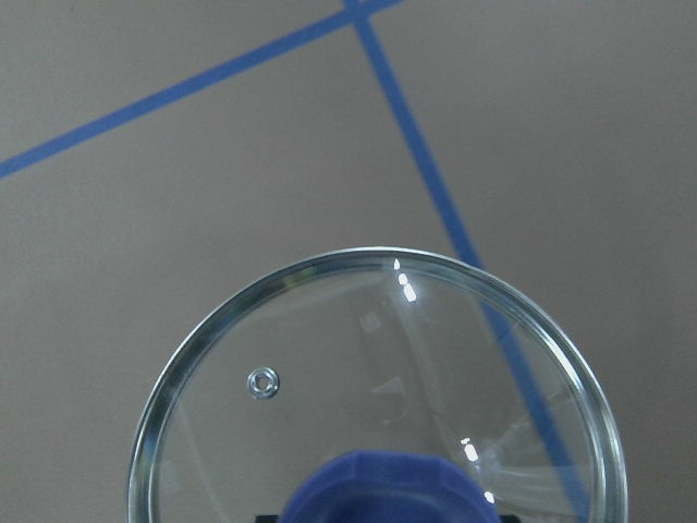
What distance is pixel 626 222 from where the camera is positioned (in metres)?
0.272

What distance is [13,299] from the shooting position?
307mm

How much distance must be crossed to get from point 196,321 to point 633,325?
0.240m

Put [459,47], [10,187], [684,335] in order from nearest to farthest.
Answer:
[684,335] → [459,47] → [10,187]

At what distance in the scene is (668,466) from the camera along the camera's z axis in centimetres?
26.0

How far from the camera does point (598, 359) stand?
26.8 cm

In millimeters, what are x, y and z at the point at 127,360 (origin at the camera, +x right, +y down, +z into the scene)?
(-129, 56, 295)

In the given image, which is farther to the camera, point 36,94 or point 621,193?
point 36,94

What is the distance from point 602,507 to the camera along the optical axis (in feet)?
0.631

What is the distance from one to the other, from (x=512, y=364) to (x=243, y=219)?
0.556ft

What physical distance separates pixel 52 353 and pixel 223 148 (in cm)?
15.9

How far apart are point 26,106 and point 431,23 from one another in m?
0.255

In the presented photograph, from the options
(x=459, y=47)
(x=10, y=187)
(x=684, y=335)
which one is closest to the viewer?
(x=684, y=335)

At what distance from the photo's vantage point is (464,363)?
267mm

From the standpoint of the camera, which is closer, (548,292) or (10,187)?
(548,292)

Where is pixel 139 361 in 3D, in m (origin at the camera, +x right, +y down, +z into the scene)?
(-0.122, 0.057, 0.295)

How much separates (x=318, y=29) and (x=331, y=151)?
75 mm

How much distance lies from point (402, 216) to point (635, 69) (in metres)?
0.151

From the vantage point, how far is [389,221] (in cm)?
28.5

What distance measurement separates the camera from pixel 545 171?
0.279 meters

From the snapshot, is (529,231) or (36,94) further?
(36,94)

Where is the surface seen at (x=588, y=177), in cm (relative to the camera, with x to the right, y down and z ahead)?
(13.1, -4.7, 27.6)

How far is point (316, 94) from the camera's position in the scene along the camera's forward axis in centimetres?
29.6
